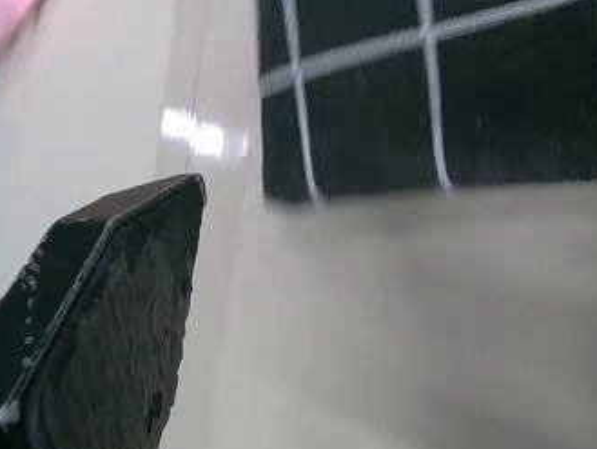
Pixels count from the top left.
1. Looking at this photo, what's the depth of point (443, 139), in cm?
about 11.8 centimetres
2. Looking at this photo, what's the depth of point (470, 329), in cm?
about 11.9 centimetres
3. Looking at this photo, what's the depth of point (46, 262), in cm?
about 7.1 centimetres
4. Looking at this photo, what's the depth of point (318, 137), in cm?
about 14.4 centimetres
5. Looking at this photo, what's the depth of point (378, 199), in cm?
about 13.4 centimetres
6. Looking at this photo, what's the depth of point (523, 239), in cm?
about 10.8 centimetres
